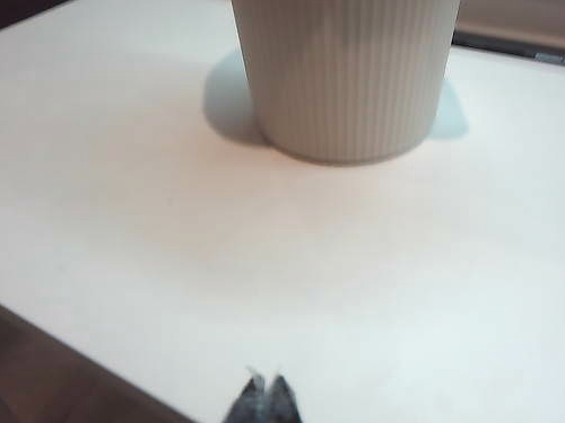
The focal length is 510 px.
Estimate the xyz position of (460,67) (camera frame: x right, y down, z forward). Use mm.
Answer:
(220, -179, 619)

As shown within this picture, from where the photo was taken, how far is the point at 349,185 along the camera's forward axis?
1.505 ft

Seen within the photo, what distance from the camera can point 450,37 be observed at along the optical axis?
44.3 cm

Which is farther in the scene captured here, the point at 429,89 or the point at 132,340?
the point at 429,89

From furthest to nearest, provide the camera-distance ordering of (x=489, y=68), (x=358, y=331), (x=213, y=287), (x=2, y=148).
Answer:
(x=489, y=68) → (x=2, y=148) → (x=213, y=287) → (x=358, y=331)

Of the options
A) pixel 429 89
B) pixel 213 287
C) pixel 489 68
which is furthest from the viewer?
pixel 489 68

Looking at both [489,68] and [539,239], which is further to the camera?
[489,68]

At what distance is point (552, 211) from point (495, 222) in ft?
0.166

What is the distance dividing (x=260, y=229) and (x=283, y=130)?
0.110 m

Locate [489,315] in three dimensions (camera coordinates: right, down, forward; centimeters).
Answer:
(13.9, 7.0, 34.2)

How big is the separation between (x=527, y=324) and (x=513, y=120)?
0.865 ft

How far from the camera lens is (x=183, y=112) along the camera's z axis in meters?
0.579

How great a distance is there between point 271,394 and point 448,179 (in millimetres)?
252

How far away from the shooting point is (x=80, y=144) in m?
0.542

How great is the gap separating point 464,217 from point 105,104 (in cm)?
42.2

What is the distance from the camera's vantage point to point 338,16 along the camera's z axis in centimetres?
37.4

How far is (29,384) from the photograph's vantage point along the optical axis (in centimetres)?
124.6

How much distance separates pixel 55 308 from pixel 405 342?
0.799 feet

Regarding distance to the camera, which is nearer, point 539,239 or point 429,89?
point 539,239

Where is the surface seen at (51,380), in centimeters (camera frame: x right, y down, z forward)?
(-53.2, 39.1, 124.9)

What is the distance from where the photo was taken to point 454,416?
29.2cm

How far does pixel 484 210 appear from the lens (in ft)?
1.378

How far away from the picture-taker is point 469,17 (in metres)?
0.715
